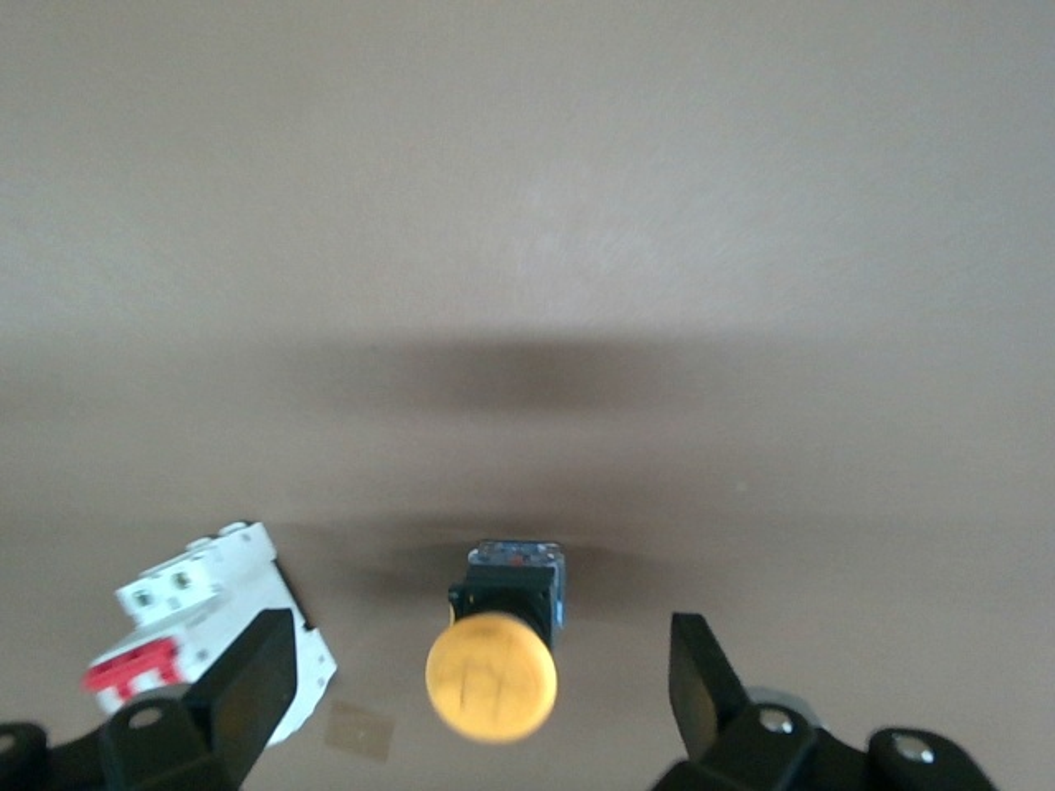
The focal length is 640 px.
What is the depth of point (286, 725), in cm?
23.4
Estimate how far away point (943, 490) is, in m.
0.241
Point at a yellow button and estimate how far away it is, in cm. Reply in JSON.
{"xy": [488, 668], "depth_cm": 18.3}
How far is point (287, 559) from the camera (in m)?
0.270
